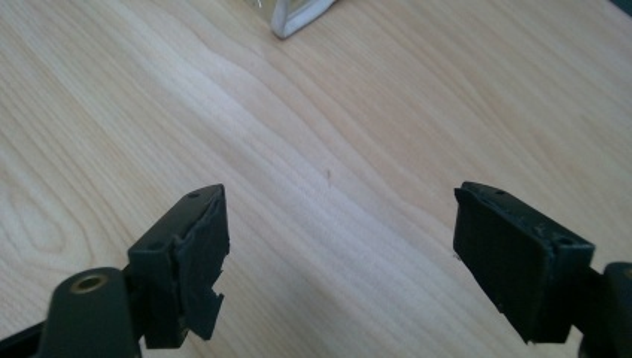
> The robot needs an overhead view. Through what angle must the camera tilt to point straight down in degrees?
28 degrees
